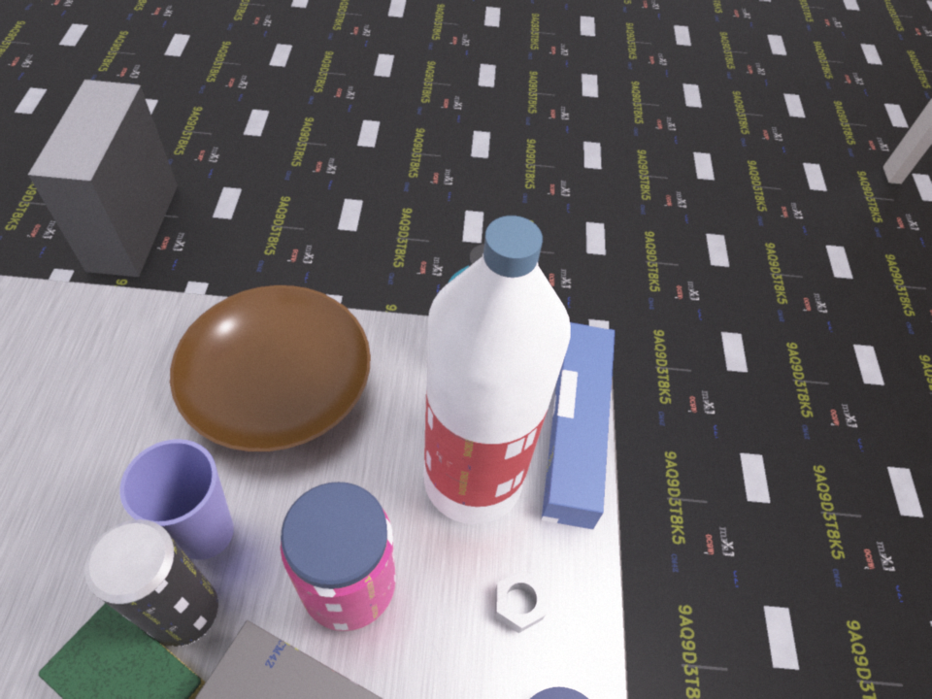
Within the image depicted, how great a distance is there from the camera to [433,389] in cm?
46.9

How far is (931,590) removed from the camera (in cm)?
149.0

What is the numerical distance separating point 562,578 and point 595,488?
78 millimetres

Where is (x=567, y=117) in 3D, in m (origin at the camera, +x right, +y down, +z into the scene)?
(0.322, -0.734, 2.268)

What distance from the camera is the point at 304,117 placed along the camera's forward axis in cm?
219.2

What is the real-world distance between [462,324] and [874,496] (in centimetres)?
154.3

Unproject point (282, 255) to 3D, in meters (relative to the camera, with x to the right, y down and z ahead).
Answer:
(-0.482, -0.247, 1.885)

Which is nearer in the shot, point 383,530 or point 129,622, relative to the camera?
point 383,530

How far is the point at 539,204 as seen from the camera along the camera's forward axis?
6.716 ft

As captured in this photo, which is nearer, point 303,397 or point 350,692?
point 350,692

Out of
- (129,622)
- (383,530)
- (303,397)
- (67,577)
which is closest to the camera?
(383,530)

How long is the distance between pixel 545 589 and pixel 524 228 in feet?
1.031

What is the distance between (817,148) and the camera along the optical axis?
226.0 centimetres

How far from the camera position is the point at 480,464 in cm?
51.0

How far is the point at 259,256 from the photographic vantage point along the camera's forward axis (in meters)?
1.878

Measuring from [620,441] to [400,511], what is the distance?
1.109 m

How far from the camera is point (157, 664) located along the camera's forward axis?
0.513 m
